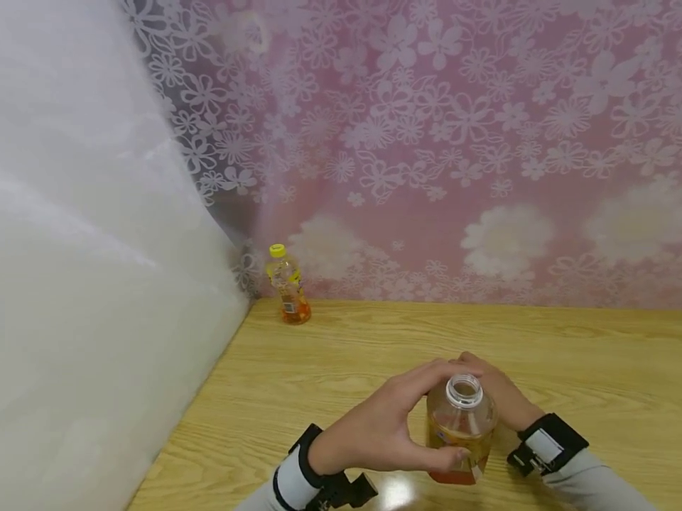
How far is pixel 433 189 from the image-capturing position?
2.052ft

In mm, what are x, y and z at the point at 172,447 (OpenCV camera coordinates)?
(-281, 354, 588)

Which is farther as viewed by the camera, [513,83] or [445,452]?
[513,83]

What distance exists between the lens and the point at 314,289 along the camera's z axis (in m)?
0.85

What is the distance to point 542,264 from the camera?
0.69m

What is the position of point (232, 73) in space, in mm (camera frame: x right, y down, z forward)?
(-168, -313, 542)

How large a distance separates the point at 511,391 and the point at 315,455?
0.31m

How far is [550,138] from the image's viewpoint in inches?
21.06

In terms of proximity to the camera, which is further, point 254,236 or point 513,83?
point 254,236

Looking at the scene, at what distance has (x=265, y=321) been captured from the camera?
2.689ft

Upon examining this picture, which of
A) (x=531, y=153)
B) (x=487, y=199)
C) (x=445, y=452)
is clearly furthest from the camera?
(x=487, y=199)

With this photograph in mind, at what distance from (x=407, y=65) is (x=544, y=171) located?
11.80 inches

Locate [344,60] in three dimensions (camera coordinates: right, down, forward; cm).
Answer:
(0.6, -32.1, 50.9)

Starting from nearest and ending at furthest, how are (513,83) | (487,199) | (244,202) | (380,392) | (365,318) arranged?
(380,392), (513,83), (487,199), (244,202), (365,318)

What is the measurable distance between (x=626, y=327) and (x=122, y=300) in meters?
0.91

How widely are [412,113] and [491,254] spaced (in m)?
0.35

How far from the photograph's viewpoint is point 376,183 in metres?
0.63

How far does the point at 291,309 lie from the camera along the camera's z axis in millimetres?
769

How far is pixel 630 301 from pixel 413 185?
0.56 m

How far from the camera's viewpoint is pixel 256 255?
80.7 cm

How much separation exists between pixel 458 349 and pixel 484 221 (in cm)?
29.0

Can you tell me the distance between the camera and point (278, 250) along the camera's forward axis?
2.275 ft

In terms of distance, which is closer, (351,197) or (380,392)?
(380,392)
